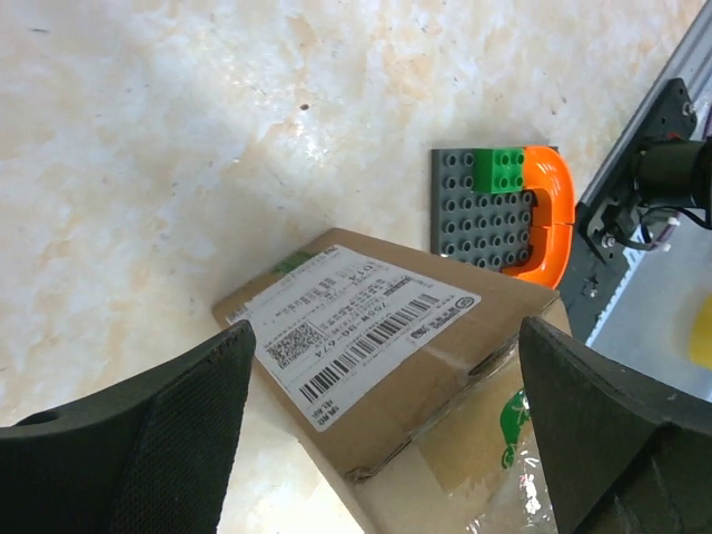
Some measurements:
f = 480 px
Query: How much farther away does the spot at pixel column 711, row 30 sit than the spot at pixel column 553, row 239?
Result: 10.2 centimetres
Query: Camera distance of the spot at pixel column 117, row 110?
Result: 24.1 centimetres
Query: From the camera's point of view, is the spot at pixel column 305, row 233 or the spot at pixel column 659, row 477 farther away?
Result: the spot at pixel column 305, row 233
